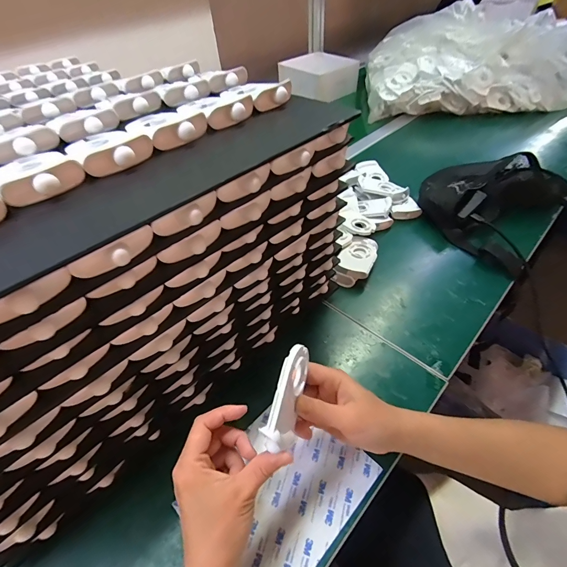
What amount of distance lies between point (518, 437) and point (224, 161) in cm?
41.1

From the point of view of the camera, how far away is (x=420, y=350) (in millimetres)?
441

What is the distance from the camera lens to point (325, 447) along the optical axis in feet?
1.189

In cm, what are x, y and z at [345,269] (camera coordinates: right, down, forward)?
(9.8, -2.2, 51.3)

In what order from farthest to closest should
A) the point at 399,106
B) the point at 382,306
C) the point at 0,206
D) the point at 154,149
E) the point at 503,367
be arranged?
the point at 503,367
the point at 399,106
the point at 382,306
the point at 154,149
the point at 0,206

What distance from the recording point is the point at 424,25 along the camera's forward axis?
3.598 ft

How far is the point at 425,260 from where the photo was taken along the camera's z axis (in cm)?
57.2

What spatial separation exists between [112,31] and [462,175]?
5.061 ft

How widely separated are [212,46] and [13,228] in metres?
1.483

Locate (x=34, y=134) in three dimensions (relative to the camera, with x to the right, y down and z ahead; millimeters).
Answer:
(-227, -136, 294)

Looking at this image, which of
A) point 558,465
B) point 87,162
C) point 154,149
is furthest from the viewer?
point 558,465

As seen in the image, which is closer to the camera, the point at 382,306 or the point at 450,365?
the point at 450,365

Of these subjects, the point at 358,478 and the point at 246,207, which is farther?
the point at 358,478

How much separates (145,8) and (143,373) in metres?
1.601

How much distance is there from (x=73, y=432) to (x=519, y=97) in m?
1.422

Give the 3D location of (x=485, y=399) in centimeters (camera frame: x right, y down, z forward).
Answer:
(65.5, 37.5, 104.9)

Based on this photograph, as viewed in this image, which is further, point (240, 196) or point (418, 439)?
point (418, 439)

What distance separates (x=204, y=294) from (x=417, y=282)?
0.368 m

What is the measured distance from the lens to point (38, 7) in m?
1.265

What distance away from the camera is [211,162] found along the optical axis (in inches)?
12.78

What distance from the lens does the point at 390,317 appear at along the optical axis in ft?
1.573

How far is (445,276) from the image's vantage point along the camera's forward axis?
53.1 centimetres

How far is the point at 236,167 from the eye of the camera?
13.49 inches
